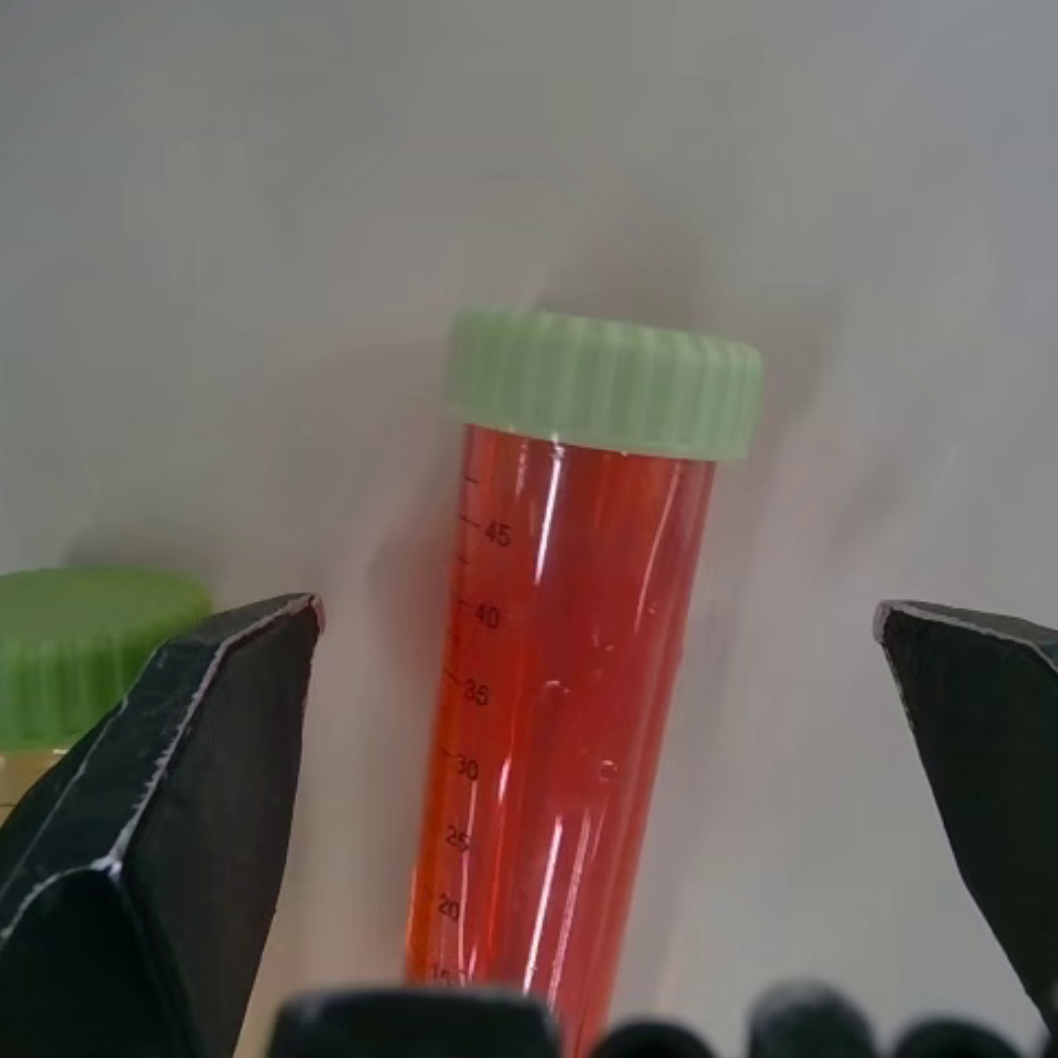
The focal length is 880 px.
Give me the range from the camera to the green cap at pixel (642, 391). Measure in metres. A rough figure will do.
0.09 m
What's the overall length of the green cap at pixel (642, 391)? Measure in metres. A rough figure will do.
0.04 m
